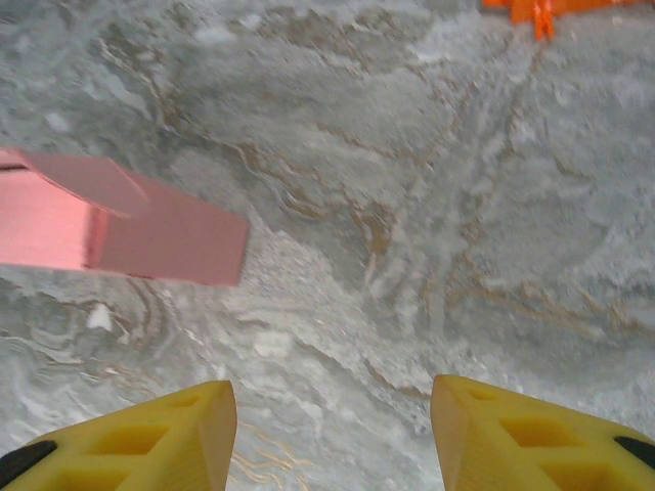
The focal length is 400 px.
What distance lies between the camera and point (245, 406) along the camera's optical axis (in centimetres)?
22.6

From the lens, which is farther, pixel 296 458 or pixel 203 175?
pixel 203 175

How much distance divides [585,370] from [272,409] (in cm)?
15.6

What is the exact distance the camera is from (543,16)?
0.684 feet

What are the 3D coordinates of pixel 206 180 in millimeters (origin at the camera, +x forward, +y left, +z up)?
(269, 83, 44)

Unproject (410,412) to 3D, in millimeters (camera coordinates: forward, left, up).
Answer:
(197, -41, -83)

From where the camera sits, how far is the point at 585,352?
0.585ft

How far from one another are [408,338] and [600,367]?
0.085 meters

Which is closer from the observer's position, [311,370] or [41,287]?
[311,370]

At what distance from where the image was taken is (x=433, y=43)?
23.5 cm

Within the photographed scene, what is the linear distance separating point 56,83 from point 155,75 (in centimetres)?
10.9

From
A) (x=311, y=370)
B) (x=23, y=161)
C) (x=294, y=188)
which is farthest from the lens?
(x=294, y=188)

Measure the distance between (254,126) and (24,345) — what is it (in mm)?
234

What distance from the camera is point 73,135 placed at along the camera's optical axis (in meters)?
0.323

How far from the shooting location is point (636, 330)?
174 mm

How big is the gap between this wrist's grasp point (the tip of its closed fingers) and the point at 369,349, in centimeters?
12.0

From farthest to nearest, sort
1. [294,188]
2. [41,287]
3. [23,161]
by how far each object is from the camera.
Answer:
1. [41,287]
2. [294,188]
3. [23,161]

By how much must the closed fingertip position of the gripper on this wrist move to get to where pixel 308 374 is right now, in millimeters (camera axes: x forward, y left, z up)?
(125, 12, -35)

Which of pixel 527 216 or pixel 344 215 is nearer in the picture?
pixel 527 216

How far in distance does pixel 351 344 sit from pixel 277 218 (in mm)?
87

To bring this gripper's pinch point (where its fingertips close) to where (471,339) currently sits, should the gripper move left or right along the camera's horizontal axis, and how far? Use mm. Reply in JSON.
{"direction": "right", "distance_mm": 69}

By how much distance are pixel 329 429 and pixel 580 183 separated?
177 millimetres

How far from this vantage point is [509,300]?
0.193m

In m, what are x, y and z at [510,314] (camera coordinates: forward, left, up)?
(0.192, -0.087, -0.033)

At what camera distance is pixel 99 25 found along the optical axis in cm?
34.2

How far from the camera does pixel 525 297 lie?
0.191 m

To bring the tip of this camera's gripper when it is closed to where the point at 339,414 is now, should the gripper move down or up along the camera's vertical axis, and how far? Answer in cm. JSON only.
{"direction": "down", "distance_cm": 5.3}
